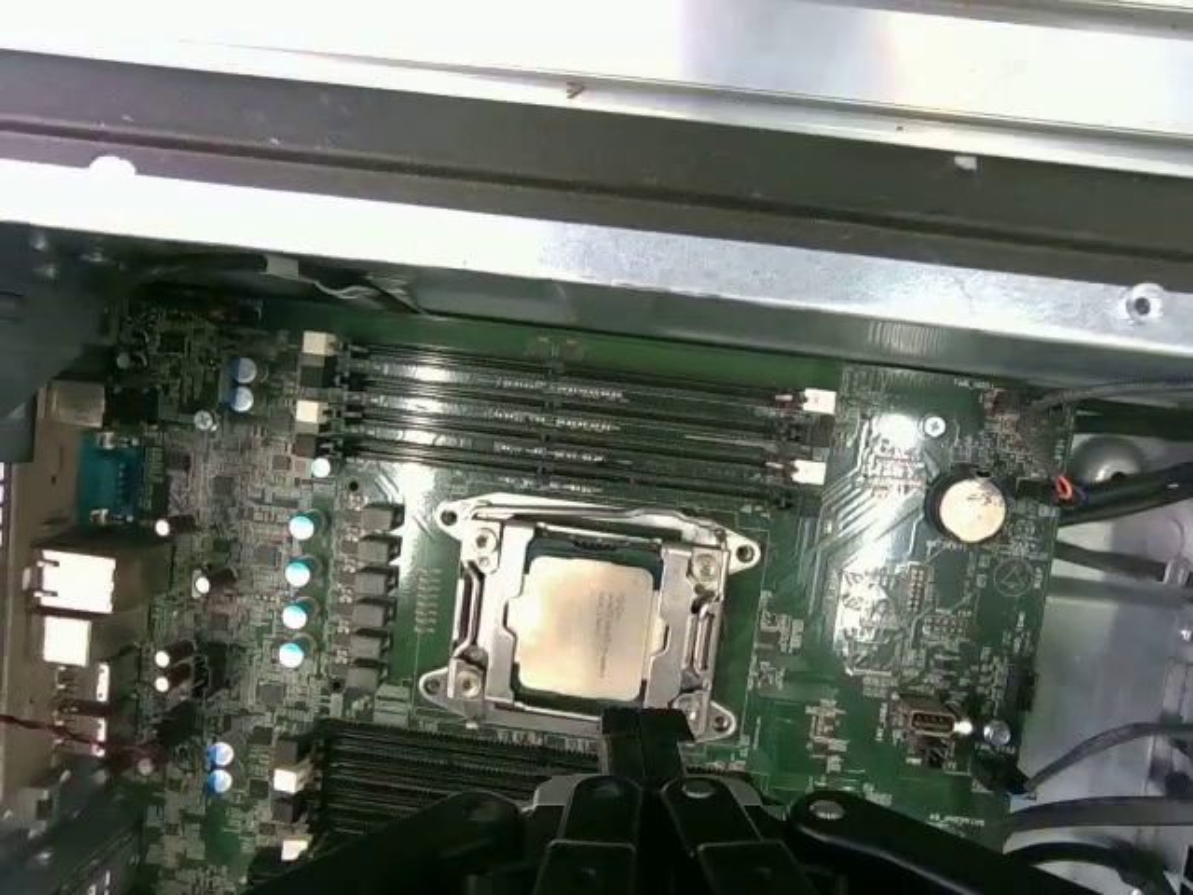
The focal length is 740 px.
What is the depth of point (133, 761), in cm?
24.5
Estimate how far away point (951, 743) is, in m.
0.24
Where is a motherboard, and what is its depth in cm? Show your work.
Position in the image: (453, 536)
Endpoints: (146, 592), (1044, 592)
Span in the image = 1044 - 146 = 898 px
True span ≈ 28.7 cm
Depth = focal length * true span / span in the image = 740 * 28.7 / 898 = 23.7 cm
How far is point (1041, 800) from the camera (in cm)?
24.9
